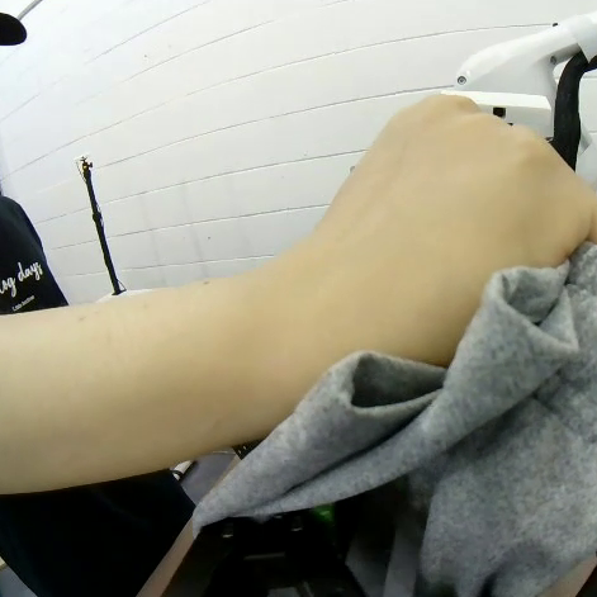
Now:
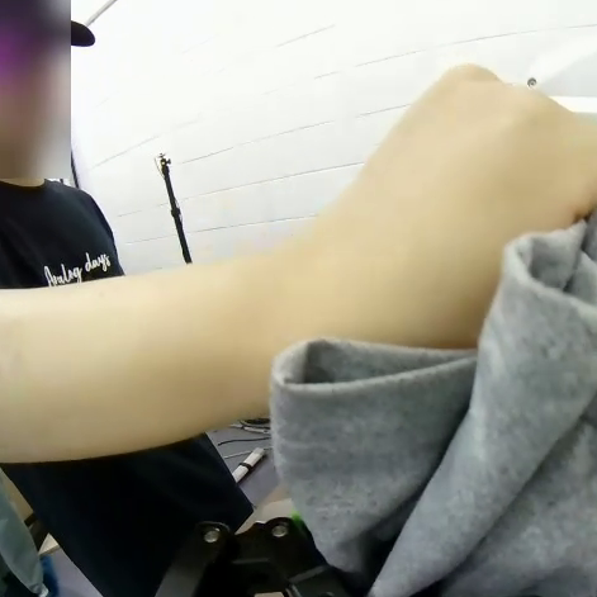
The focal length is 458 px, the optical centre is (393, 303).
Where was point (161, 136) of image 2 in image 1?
[83, 138]
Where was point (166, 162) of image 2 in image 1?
[88, 166]
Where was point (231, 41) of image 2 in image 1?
[155, 40]
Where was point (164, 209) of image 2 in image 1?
[85, 214]
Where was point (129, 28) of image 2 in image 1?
[56, 27]
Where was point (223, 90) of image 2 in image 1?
[146, 91]
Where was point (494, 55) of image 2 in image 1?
[418, 55]
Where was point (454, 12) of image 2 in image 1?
[379, 12]
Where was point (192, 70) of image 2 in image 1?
[115, 70]
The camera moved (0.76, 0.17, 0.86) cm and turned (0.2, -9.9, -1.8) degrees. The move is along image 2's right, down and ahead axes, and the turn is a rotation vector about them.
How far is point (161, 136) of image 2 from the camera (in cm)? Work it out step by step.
Same point in image 1: (83, 138)
Lens distortion: too large to triangulate
Depth ≈ 214.9 cm
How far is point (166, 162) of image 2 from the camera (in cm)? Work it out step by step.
Same point in image 1: (88, 166)
Lens distortion: too large to triangulate
Depth ≈ 167.7 cm
